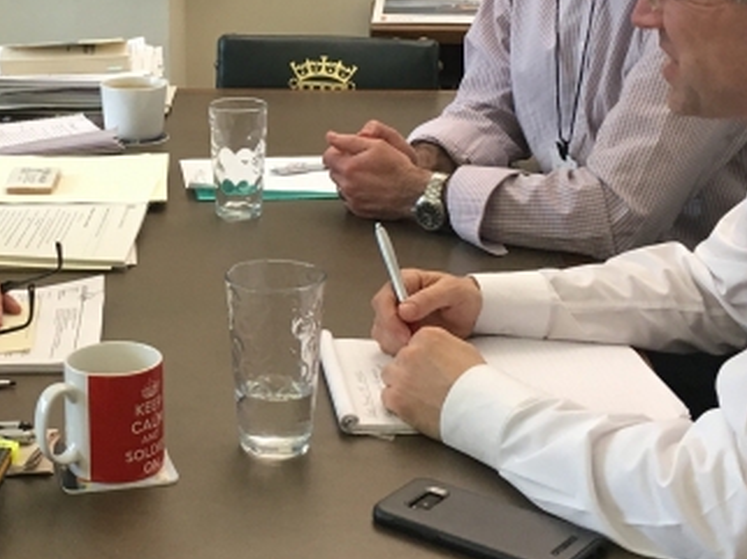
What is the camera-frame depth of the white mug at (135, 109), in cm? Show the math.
Edges: (99, 93), (171, 93)
True size across the view ≈ 11.4 cm
Apparent size = 171 − 99 = 72 px
Focal length ≈ 1480 px
Depth = focal length × true size / apparent size = 1480 × 11.4 / 72 = 234.3 cm
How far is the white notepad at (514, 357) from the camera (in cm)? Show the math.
Edges: (326, 387), (676, 396)
True size across the view ≈ 32.3 cm
Apparent size = √((676 − 326)² + (396 − 387)²) = 350 px
Depth = focal length × true size / apparent size = 1480 × 32.3 / 350 = 136.6 cm
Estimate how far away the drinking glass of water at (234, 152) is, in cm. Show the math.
Edges: (238, 98), (238, 221)
True size across the view ≈ 16.2 cm
Apparent size = 221 − 98 = 123 px
Depth = focal length × true size / apparent size = 1480 × 16.2 / 123 = 194.9 cm
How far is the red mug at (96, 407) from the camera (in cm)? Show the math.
Edges: (103, 341), (102, 490)
True size across the view ≈ 11.7 cm
Apparent size = √((103 − 102)² + (490 − 341)²) = 149 px
Depth = focal length × true size / apparent size = 1480 × 11.7 / 149 = 116.2 cm
